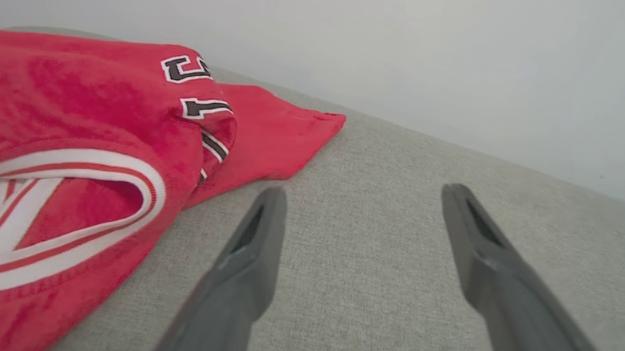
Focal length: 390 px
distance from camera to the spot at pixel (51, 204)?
Close to 0.22 m.
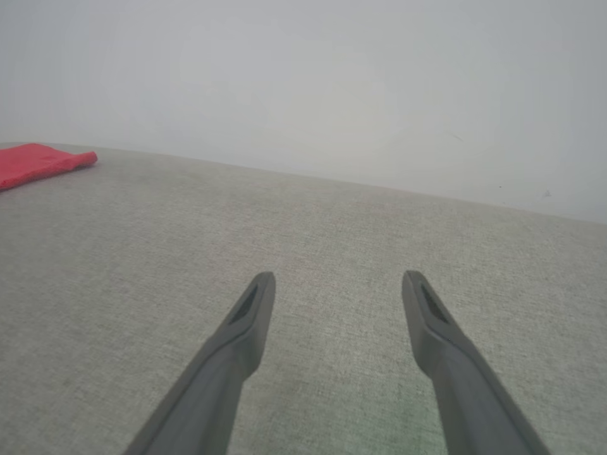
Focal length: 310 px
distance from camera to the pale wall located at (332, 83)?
Close to 0.45 m.
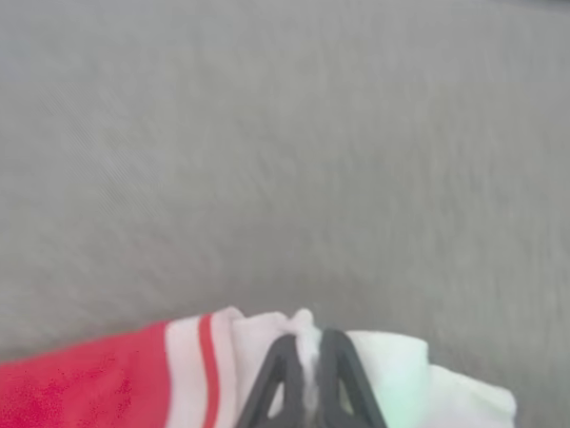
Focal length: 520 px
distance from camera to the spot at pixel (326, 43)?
Close to 0.19 m.
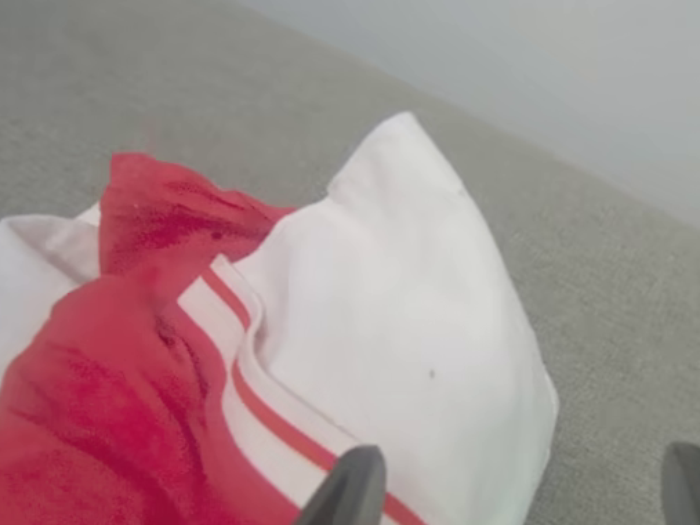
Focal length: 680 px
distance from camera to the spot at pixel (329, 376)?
Close to 0.15 m.
